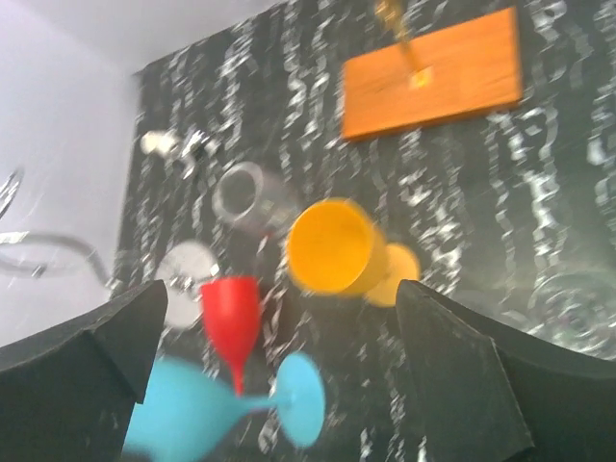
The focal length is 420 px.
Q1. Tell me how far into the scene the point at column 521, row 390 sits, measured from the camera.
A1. 7.3 cm

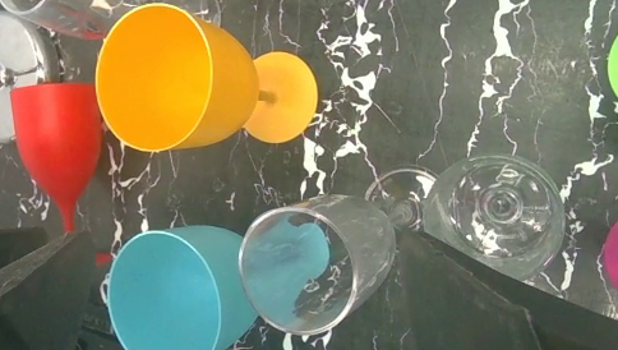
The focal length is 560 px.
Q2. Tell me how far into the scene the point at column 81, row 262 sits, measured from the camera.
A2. 13.5 cm

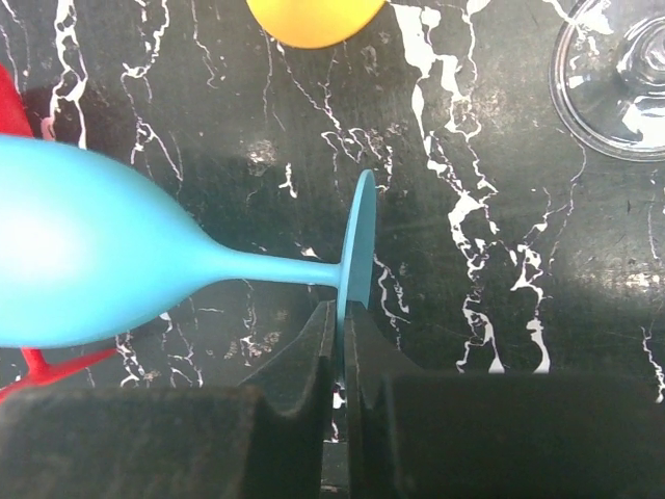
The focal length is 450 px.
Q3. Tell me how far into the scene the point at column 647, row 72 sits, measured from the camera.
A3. 15.5 cm

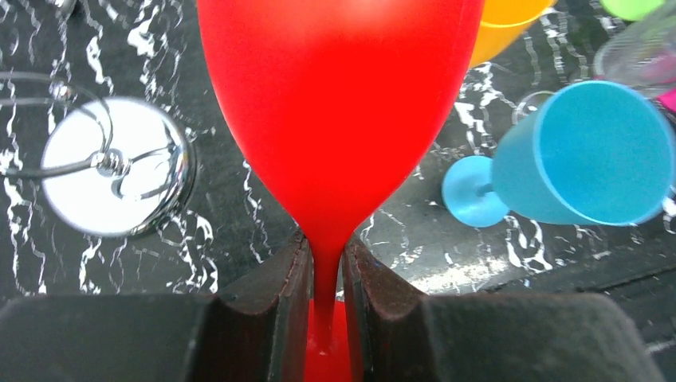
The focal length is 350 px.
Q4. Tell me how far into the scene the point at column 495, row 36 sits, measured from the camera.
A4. 21.1 cm

